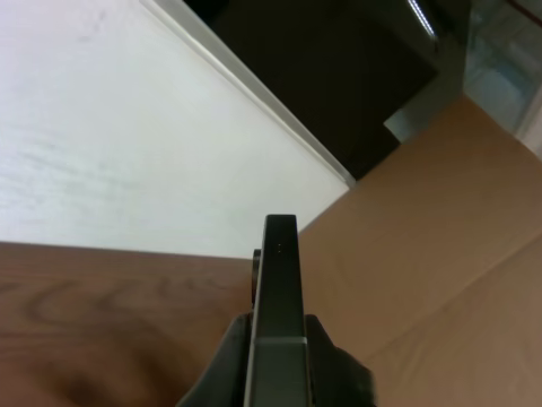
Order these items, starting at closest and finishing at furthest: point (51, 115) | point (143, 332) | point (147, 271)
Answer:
point (51, 115)
point (143, 332)
point (147, 271)

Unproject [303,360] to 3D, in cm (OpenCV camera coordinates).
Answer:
(0.6, 2.9, 6.7)

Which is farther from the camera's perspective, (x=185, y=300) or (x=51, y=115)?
(x=185, y=300)

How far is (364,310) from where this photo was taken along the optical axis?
1024mm

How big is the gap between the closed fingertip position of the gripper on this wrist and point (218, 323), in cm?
69.8

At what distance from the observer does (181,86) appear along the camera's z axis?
18.40 inches

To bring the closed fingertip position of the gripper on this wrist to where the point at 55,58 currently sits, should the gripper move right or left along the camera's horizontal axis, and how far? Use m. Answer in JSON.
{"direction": "left", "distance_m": 0.207}

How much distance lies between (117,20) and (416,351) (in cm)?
97.1

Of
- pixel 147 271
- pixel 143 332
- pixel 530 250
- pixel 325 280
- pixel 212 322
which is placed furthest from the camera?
pixel 325 280

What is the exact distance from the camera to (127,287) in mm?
615

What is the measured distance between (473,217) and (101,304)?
0.876 meters

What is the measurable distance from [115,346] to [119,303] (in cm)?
7.7

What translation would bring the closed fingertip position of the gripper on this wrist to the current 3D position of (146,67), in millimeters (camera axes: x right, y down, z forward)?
(-143, -187, 323)

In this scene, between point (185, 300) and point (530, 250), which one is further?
point (530, 250)

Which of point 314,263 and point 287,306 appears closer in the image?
point 287,306

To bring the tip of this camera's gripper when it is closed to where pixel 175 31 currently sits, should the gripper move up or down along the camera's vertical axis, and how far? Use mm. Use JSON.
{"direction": "up", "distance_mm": 224}

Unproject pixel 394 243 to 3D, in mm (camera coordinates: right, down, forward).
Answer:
(349, 113, 1020)

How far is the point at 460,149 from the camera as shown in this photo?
96.9cm

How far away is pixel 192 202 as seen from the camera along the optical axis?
688 mm

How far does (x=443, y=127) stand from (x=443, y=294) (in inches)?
17.93

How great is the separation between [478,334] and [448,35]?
0.787m

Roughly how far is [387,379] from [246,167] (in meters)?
0.695

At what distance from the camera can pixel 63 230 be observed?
0.544m

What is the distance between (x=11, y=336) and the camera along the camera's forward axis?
417 mm

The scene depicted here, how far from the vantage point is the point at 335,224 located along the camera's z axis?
3.672 feet

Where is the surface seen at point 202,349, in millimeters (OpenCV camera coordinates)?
(-121, 261, 657)

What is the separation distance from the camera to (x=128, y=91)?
42.7 centimetres
